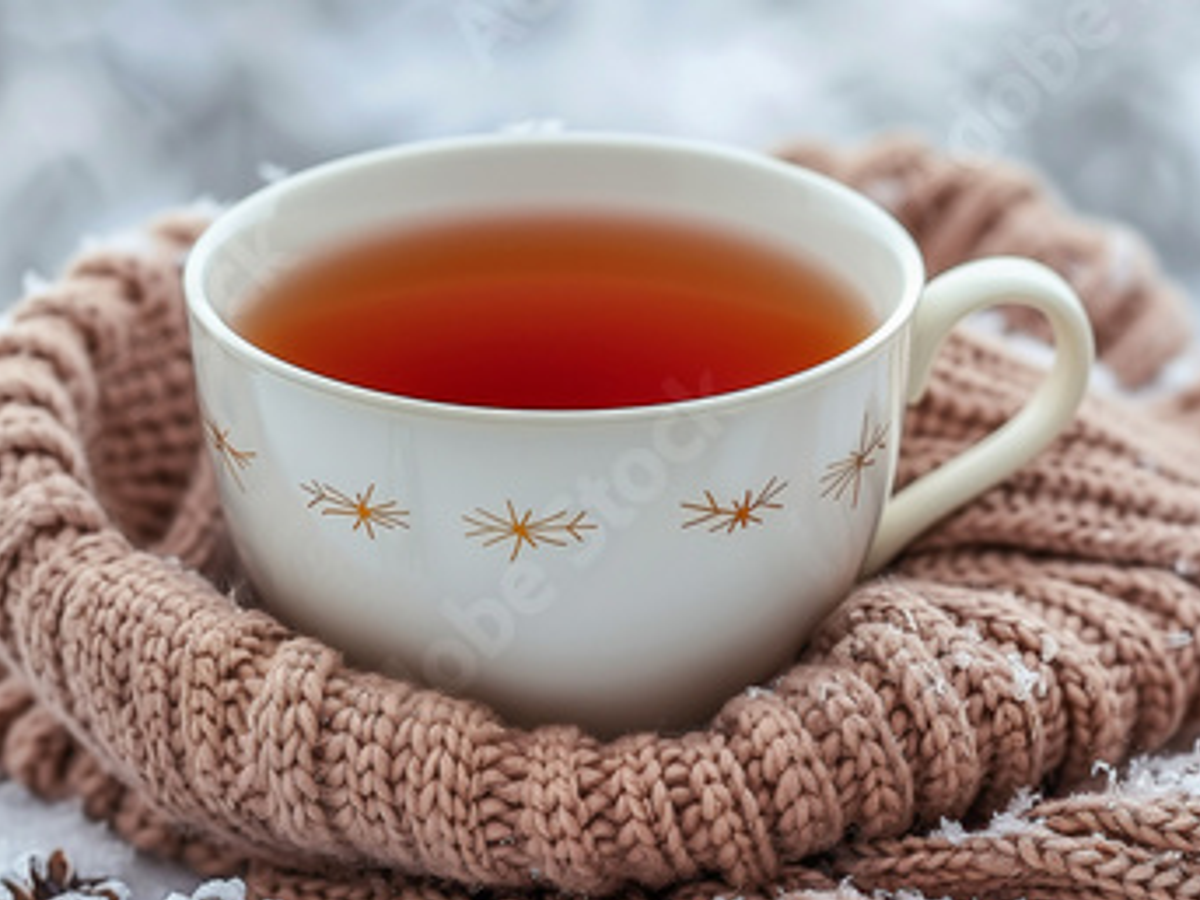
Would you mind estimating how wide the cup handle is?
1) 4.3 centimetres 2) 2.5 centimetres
2
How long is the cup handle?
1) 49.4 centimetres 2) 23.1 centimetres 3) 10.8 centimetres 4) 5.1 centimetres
4
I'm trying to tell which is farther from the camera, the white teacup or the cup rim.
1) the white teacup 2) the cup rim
2
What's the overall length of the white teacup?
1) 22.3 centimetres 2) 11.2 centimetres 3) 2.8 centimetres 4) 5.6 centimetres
2
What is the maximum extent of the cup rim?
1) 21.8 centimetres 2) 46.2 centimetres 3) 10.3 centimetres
3
